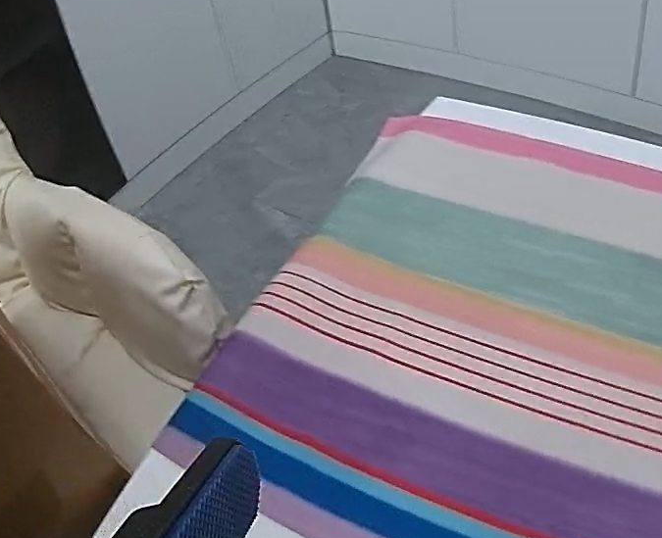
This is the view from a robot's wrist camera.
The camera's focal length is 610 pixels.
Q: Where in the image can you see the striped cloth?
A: 602,361
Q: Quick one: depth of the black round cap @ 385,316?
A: not visible
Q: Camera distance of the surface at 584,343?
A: 38.7cm
